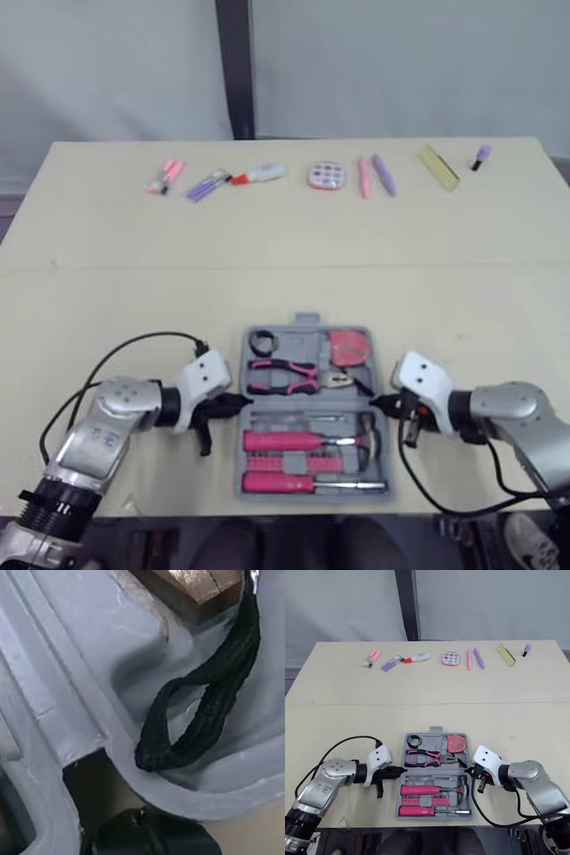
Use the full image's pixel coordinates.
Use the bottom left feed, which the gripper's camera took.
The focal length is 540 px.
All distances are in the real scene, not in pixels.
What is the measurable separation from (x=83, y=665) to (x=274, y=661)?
3.5 cm

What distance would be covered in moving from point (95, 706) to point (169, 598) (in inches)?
0.98

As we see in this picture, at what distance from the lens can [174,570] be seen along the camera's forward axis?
0.101 m

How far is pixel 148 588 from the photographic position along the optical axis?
0.103m

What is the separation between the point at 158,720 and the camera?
0.088m

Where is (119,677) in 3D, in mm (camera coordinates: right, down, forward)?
(-4, -6, 95)

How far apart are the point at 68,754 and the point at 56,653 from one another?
0.75 inches

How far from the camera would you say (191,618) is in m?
0.101

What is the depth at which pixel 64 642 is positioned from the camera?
0.096m

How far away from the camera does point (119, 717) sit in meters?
0.092

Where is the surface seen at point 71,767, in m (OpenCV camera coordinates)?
(-0.012, 0.009, 0.088)

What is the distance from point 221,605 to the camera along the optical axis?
0.102 meters

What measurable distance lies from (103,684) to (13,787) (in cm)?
2.3

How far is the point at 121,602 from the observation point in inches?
3.91

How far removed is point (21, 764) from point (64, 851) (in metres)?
0.016

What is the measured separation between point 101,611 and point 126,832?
39mm

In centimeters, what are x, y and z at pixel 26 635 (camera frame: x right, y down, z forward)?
(-2.0, -1.3, 9.6)

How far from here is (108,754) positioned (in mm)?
88
